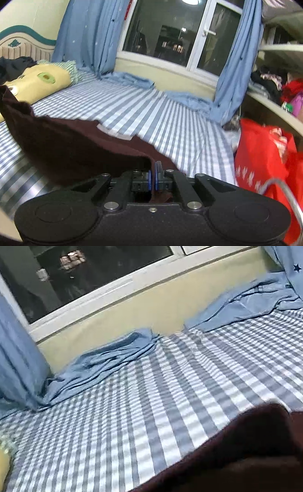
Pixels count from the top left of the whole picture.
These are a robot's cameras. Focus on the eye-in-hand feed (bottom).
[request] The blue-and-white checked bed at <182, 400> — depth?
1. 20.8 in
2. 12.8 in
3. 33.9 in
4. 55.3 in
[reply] 3.
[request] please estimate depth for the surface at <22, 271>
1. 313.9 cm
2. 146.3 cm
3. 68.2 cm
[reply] 2.
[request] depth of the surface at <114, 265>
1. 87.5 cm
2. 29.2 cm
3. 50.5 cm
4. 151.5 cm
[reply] 4.
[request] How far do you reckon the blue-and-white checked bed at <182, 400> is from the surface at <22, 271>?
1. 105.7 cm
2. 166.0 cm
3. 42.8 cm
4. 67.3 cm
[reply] 1.
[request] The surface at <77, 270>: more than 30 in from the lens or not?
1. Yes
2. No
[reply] 1.
